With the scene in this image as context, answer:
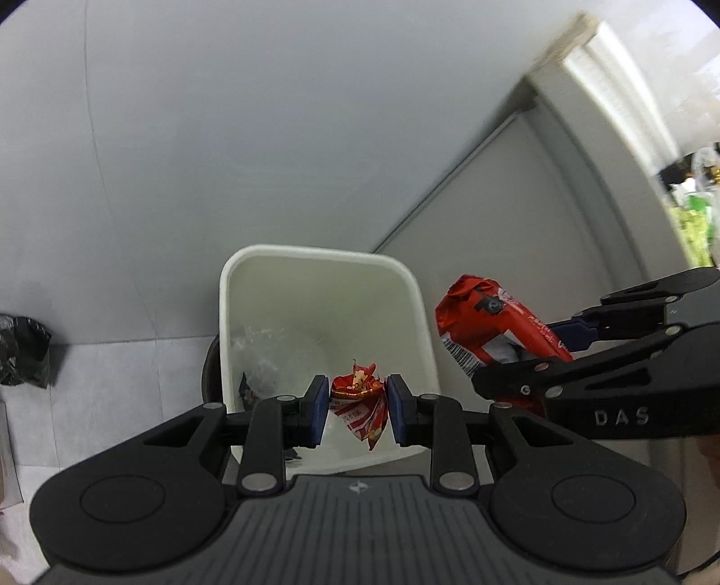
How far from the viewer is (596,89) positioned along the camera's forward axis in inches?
7.75

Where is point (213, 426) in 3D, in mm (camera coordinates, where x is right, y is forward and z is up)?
(-39, 78, -33)

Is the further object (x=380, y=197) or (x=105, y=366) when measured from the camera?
(x=105, y=366)

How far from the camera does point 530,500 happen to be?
0.165ft

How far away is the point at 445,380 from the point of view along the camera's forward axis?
35.9 centimetres

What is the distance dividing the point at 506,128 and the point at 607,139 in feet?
0.367

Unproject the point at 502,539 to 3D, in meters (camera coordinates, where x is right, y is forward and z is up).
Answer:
(0.026, 0.043, -0.042)

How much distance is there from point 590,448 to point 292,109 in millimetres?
259

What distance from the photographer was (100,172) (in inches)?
7.74

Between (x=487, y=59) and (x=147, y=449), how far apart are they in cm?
29.9

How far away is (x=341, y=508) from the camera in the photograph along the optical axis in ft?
0.172

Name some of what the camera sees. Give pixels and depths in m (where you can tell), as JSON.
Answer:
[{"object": "crumpled wrapper", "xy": [360, 403]}, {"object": "white bin", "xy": [419, 306], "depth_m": 0.365}]

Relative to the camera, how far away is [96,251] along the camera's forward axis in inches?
11.27

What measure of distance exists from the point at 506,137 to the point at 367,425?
27.4cm

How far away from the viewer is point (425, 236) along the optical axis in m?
0.377

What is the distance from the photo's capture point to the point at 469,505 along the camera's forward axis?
0.052 meters

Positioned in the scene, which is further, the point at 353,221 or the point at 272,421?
the point at 353,221

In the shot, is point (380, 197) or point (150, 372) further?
point (150, 372)
